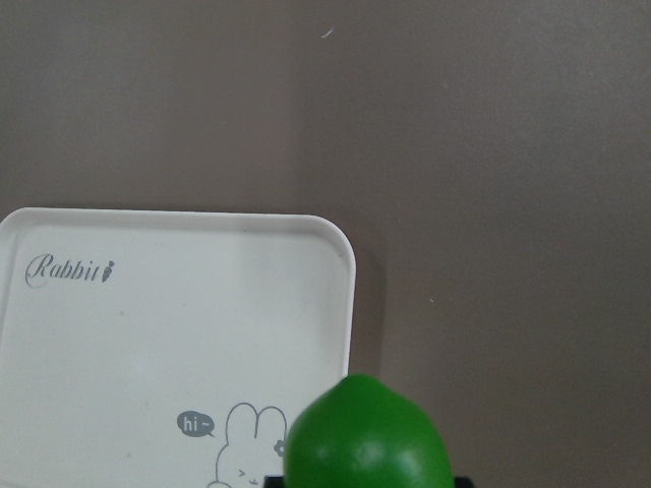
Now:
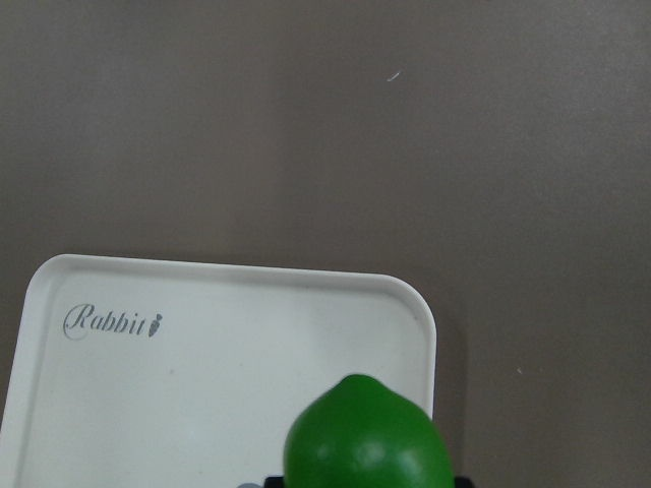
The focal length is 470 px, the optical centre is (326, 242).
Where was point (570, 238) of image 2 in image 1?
[480, 177]
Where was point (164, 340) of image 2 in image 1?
[115, 284]
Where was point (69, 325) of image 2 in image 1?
[31, 275]
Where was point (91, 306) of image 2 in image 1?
[50, 256]
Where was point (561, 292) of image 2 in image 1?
[471, 227]
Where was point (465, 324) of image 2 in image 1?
[384, 260]
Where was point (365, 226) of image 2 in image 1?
[298, 172]
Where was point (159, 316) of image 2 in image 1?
[111, 263]
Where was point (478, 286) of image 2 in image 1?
[397, 224]
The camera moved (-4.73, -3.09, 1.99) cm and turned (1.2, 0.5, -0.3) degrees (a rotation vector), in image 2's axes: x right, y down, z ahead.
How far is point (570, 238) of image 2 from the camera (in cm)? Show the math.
Match in image 1: (480, 177)
Lens distortion: small
With the camera's turn undone = (480, 177) rotated by (-1.2, -0.5, 0.3) degrees = (475, 188)
Shift in x = 475 − 570 = -95 px
Pixels from centre = 475 − 326 = 149 px
Depth = (focal length × move right − pixels from centre × move ahead) / shift = (470 × (-4.73) − 149 × 1.99) / (-95) = (-2223.1 − 296.51) / (-95) = -2519.61 / (-95) = 26.5 cm
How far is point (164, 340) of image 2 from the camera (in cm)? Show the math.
Match in image 1: (115, 284)
Lens distortion: small
With the camera's turn undone = (115, 284) rotated by (-1.2, -0.5, 0.3) degrees = (109, 293)
Shift in x = 109 − 164 = -55 px
Pixels from centre = 109 − 326 = -217 px
Depth = (focal length × move right − pixels from centre × move ahead) / shift = (470 × (-4.73) − (-217) × 1.99) / (-55) = (-2223.1 − (-431.83)) / (-55) = -1791.27 / (-55) = 32.6 cm
